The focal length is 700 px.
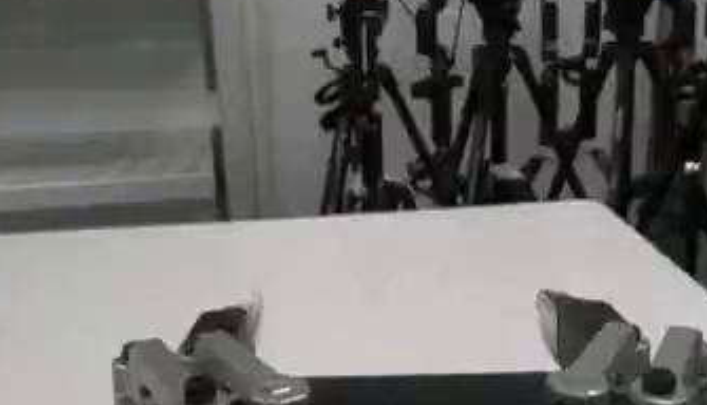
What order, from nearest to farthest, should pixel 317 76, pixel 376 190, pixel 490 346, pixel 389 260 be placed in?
1. pixel 490 346
2. pixel 389 260
3. pixel 376 190
4. pixel 317 76

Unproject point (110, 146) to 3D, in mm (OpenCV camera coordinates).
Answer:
(-482, -113, 1417)

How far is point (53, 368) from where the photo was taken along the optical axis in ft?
1.615

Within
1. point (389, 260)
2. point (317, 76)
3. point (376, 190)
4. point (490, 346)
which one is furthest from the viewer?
point (317, 76)

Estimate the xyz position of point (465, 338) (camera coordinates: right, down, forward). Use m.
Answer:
(0.079, 0.095, 0.494)

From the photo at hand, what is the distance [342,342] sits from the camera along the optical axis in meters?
0.502

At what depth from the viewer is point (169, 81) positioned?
152.2cm

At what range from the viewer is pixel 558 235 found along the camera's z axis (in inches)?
26.64

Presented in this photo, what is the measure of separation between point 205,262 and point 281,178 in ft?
3.716

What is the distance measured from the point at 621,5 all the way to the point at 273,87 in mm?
835

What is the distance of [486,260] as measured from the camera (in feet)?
2.058

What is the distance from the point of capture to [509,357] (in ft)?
1.523

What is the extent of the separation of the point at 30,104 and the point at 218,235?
99.3cm

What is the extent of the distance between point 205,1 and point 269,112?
71.9 cm

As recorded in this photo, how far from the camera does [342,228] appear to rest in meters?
0.731

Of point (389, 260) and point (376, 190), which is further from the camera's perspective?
point (376, 190)

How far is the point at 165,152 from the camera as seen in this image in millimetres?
1352

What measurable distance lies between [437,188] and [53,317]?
86.2cm

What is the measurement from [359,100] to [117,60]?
59.7cm

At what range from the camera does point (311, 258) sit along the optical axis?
0.658 m

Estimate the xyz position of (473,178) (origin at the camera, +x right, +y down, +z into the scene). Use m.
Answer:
(0.237, -0.048, 1.360)

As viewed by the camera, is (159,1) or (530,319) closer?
(530,319)

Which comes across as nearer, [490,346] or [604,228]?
[490,346]
